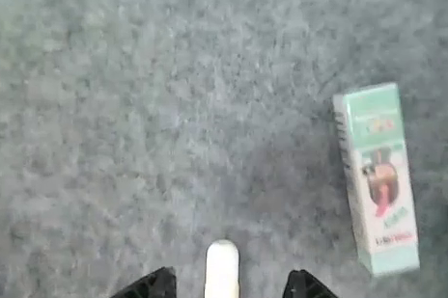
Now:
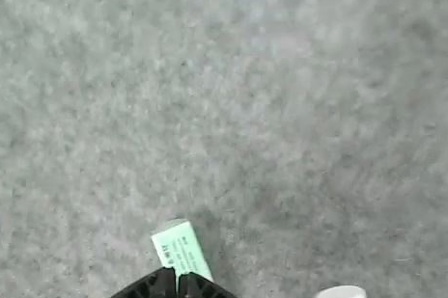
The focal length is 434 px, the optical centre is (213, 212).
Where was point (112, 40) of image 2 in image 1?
out of view
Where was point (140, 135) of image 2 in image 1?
[222, 8]
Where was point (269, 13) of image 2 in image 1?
out of view
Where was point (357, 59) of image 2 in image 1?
out of view
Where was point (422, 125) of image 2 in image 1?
out of view
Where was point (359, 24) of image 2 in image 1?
out of view
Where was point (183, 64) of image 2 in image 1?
out of view
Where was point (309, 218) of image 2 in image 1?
[443, 103]
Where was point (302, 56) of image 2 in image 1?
out of view
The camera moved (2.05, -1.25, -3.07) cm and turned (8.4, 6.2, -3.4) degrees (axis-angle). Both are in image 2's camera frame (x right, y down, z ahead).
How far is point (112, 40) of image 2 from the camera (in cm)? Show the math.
Match in image 1: out of view, so can't triangulate
Depth: about 17.3 cm
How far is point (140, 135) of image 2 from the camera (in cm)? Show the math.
Match in image 1: (222, 8)
Lens distortion: small
With the camera's turn undone = (222, 8) rotated by (-8.4, -6.2, 3.4) degrees = (185, 80)
Parallax in y = 80 - 135 = -55 px
Pixels from centre = 80 - 212 = -132 px
Depth = (focal length * move down - pixels from centre * move ahead) / parallax = (434 * (-1.25) - (-132) * (-3.07)) / (-55) = (-542.5 - 405.24) / (-55) = -947.74 / (-55) = 17.2 cm
